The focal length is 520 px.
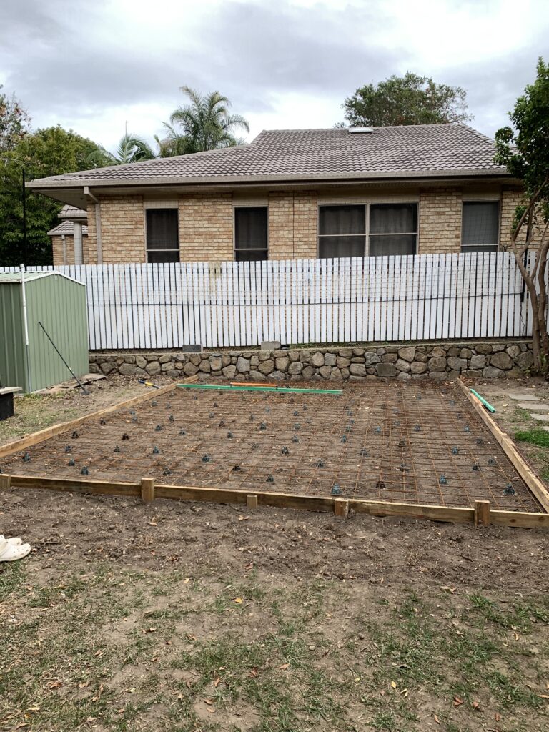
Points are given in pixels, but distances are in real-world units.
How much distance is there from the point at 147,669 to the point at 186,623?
0.34m

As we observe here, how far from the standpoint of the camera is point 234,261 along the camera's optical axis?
12.2 metres

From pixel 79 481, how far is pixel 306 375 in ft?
22.2

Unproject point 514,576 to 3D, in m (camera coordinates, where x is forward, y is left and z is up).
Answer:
(2.99, -1.37, -1.21)

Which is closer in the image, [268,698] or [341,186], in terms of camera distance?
[268,698]

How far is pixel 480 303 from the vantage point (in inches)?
412

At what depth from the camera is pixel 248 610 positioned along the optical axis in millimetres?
2674

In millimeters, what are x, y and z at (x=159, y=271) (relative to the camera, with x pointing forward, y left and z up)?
(10781, 2367, 1939)

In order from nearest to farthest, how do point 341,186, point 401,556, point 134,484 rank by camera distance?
point 401,556, point 134,484, point 341,186

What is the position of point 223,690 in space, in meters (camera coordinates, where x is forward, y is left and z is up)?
(2.12, 0.21, -1.32)

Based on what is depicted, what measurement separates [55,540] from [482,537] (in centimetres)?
284

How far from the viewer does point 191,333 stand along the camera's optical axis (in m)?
10.9

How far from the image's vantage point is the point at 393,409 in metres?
7.66

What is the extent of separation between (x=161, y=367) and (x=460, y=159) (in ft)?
27.5

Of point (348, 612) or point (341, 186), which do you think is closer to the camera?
point (348, 612)

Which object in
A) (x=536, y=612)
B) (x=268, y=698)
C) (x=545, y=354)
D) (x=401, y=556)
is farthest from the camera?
(x=545, y=354)

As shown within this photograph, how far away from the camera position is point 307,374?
10.6m

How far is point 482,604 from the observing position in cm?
269

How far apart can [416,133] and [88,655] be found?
16.8 m

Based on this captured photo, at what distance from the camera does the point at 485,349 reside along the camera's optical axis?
33.7 feet

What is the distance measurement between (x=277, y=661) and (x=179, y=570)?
995 mm

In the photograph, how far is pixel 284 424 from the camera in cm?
670

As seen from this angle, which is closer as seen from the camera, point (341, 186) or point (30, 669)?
point (30, 669)
